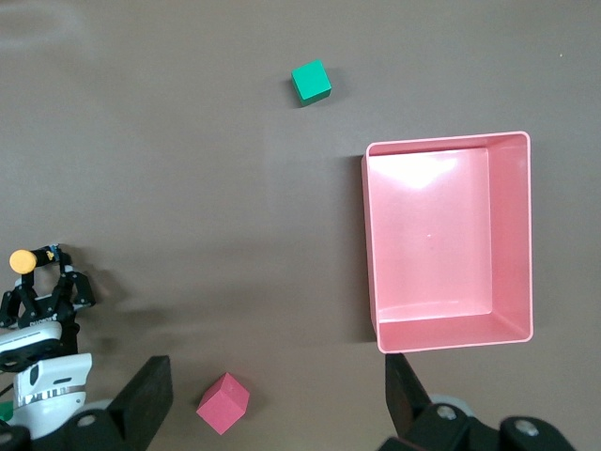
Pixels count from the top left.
Input: Measure the surface at [50, 27] to the surface at [11, 237], straight line. Report lengths in cm. A rough figure will do.
Output: 36 centimeters
Input: Camera distance of the surface at [125, 256]? Report lengths in cm. A rough figure will do.
Output: 64 centimeters
Input: I'm wondering how far the surface at [205, 307] is from the surface at [339, 178]. Report lengths in cm. A rough figure will do.
Output: 33 centimeters
Input: Based on this photo, what's the distance between the surface at [125, 256] and the surface at [278, 217]? Report lengths in cm. A rough figure will do.
Output: 28 centimeters
